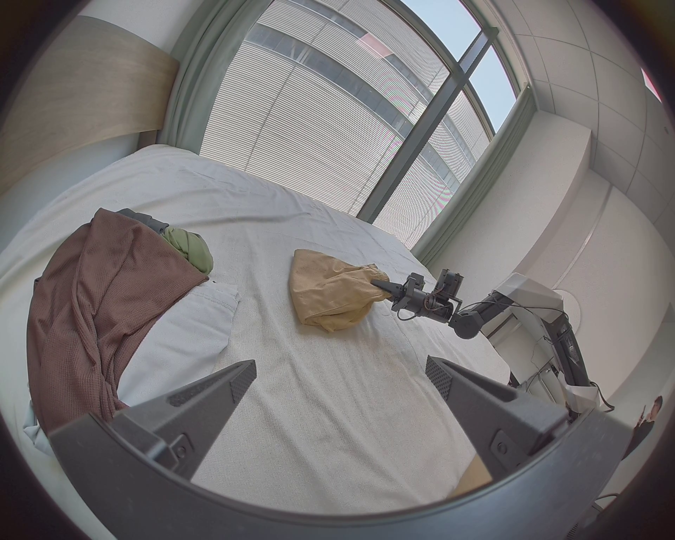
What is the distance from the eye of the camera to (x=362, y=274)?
1.463 feet

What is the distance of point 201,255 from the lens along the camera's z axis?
0.951ft

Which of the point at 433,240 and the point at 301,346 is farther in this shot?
the point at 433,240

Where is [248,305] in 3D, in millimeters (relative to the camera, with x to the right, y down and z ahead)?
(-165, 65, 315)

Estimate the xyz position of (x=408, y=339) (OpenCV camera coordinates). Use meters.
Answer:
(0.207, 0.199, 0.493)

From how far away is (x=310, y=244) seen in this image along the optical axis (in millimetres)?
627

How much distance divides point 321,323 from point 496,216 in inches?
88.45

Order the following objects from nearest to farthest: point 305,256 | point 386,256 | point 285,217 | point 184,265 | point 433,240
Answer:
point 184,265
point 305,256
point 285,217
point 386,256
point 433,240

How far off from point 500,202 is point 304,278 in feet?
7.586

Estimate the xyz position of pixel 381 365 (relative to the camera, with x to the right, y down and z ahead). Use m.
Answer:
(0.096, 0.210, 0.369)

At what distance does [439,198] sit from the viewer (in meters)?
1.629

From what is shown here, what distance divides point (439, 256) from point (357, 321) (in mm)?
1992

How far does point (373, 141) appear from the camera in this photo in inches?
47.26

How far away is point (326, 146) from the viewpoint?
44.09 inches

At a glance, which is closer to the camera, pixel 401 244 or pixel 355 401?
pixel 355 401

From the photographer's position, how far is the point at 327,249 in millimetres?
670

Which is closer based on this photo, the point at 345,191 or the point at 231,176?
the point at 231,176

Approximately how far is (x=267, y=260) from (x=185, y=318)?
10.23 inches

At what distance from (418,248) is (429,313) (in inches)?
64.55

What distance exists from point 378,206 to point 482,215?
1.299 m

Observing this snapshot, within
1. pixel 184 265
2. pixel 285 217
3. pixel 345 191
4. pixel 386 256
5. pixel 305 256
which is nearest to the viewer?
pixel 184 265

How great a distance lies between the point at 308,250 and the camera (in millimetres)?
519

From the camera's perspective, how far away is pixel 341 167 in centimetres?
126.3
